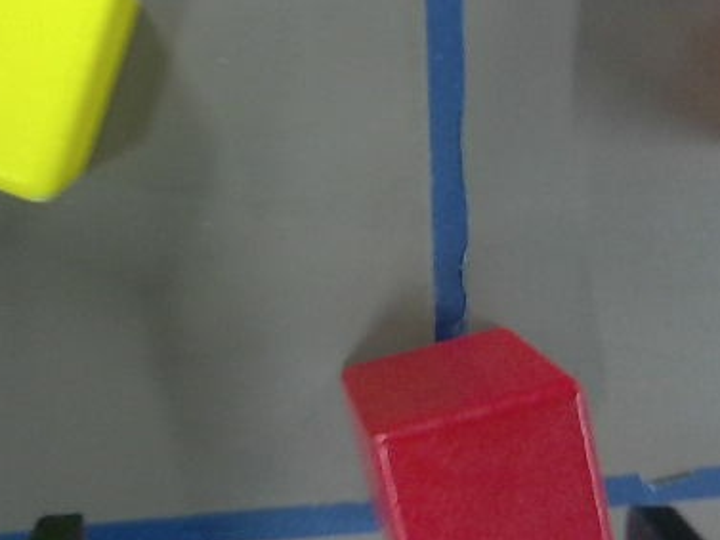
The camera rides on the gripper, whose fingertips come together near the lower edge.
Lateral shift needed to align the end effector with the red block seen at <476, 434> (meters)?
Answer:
Right by 0.031 m.
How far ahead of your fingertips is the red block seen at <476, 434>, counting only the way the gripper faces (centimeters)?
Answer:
3.6 cm.
